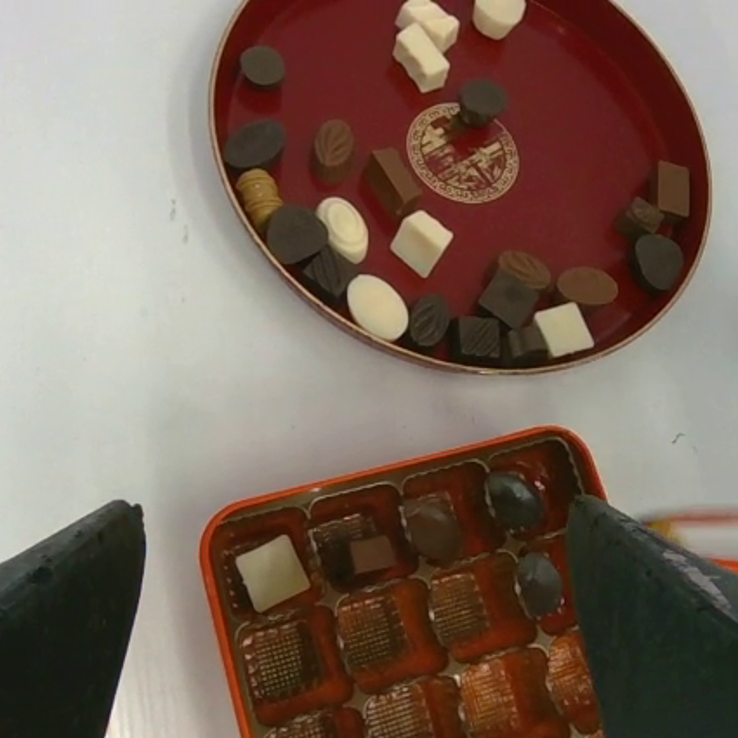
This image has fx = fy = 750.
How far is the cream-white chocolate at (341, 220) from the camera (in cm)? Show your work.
Physical size ≈ 3.9 cm
Opposite edges: (330, 198), (362, 262)
Apparent size = √((362 - 330)² + (262 - 198)²) = 72 px
Depth = focal length × physical size / apparent size = 750 × 3.9 / 72 = 40.6 cm
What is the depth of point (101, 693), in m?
0.122
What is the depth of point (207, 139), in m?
0.425
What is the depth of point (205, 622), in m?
0.349
